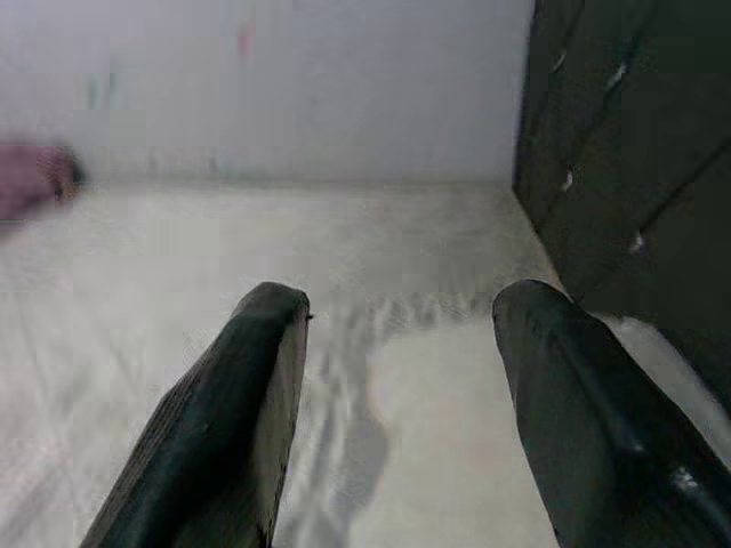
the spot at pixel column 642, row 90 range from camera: 54.0 cm
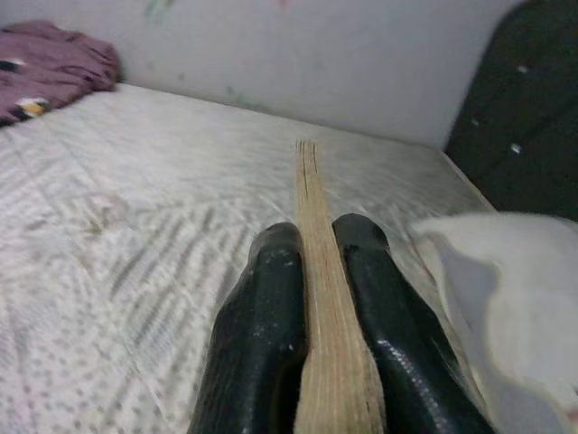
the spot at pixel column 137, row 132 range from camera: 98.6 cm
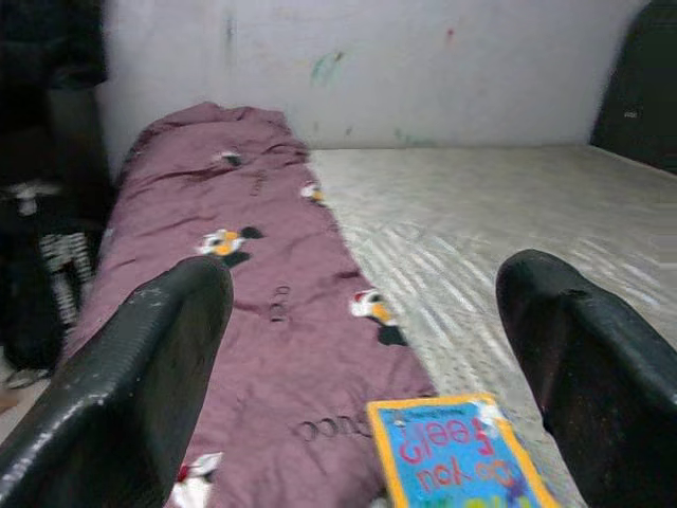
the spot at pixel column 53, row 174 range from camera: 100.0 cm
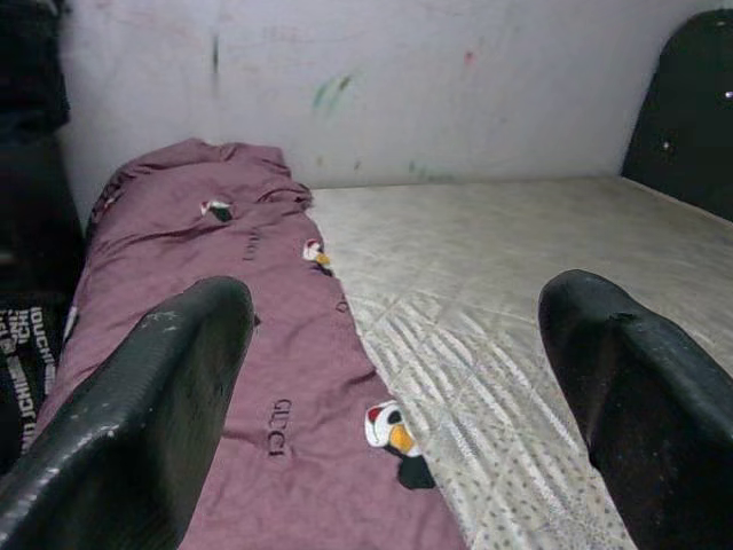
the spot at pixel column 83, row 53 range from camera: 107.4 cm
